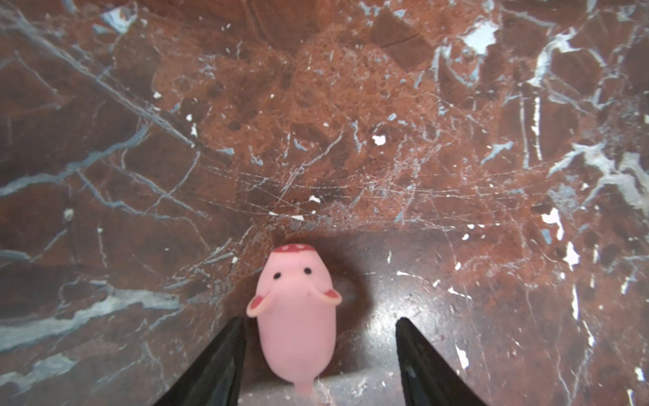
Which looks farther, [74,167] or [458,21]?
[458,21]

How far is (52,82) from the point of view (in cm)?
9.3

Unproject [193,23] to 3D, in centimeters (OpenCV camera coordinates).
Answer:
(-5.7, -7.4, 10.1)

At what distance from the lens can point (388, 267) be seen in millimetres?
113

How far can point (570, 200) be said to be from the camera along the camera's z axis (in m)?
0.128

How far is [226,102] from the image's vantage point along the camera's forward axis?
0.102 m

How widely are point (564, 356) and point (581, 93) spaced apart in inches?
5.50

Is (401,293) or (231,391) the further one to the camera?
(401,293)

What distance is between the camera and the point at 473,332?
119 mm

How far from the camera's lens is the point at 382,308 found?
0.368 feet

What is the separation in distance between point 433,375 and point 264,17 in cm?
14.5

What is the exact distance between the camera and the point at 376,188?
0.112 meters

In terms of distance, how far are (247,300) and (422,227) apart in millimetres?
91

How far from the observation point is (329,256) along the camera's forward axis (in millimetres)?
109

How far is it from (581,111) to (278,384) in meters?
0.213

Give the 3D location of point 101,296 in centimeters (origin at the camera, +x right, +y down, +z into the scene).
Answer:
(-9.2, 3.7, 9.5)

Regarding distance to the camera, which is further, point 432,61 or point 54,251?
point 432,61
